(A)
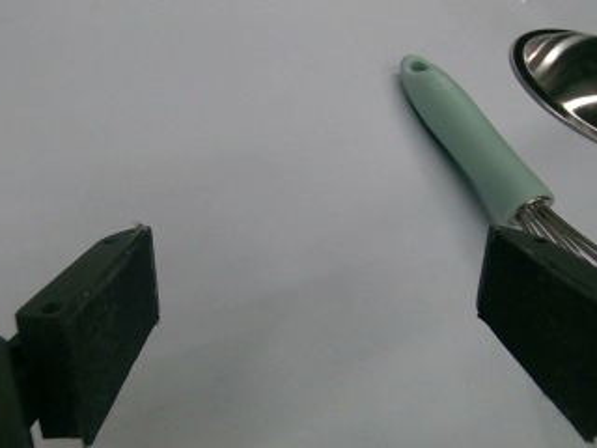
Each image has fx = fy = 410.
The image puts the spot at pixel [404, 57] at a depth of 10.8 inches.
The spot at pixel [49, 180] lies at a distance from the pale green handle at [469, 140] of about 7.6 inches.
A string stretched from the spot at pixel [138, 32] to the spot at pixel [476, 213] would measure 8.6 inches.
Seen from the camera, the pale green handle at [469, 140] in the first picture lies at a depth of 7.9 inches.
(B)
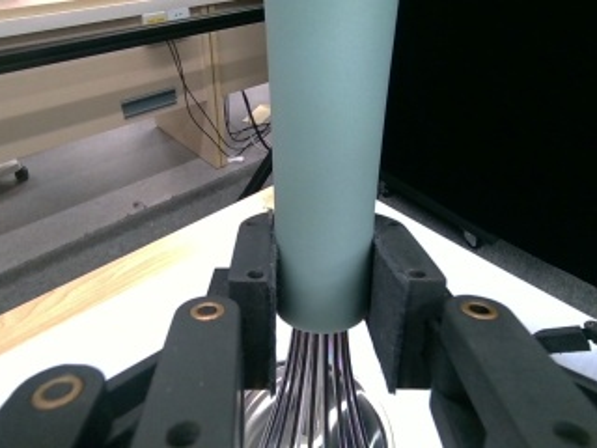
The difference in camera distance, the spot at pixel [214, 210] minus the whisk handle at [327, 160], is 58.9 inches.
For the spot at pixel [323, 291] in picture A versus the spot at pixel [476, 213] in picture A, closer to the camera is the spot at pixel [323, 291] in picture A.
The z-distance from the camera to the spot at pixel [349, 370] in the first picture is 5.7 inches.
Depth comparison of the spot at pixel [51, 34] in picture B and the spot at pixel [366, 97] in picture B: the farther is the spot at pixel [51, 34] in picture B.
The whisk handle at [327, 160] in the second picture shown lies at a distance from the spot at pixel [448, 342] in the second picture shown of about 1.6 inches.
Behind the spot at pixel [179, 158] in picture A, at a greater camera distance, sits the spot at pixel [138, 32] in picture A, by 2.0 inches.
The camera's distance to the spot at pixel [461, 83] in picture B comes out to 44.3 inches.
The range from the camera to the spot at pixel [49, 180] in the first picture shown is 6.6 inches.
